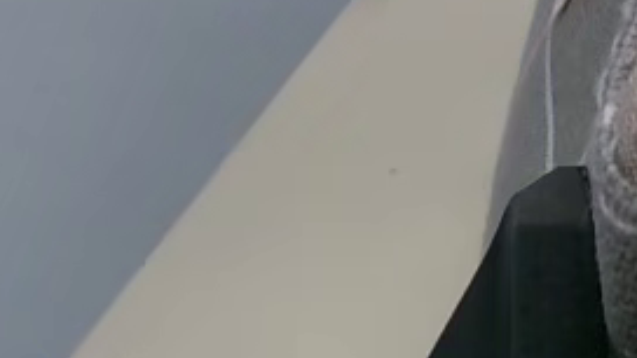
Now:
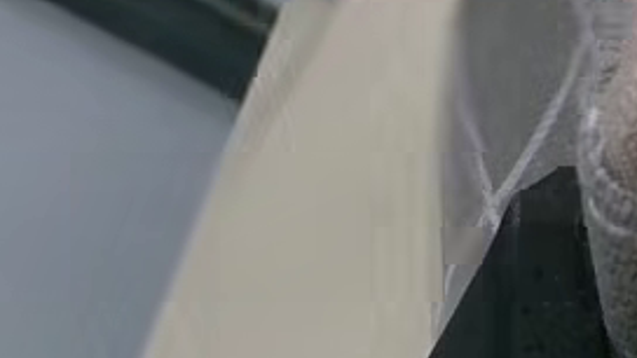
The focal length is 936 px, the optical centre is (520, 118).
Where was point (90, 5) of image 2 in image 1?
out of view
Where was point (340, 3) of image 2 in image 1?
out of view
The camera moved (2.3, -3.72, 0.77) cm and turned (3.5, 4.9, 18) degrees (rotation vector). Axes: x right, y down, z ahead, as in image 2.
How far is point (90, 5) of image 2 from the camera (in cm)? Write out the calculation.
In image 1: out of view, so can't triangulate
Depth: about 91.7 cm
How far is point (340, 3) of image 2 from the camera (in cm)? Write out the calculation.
In image 1: out of view, so can't triangulate
Depth: about 60.2 cm
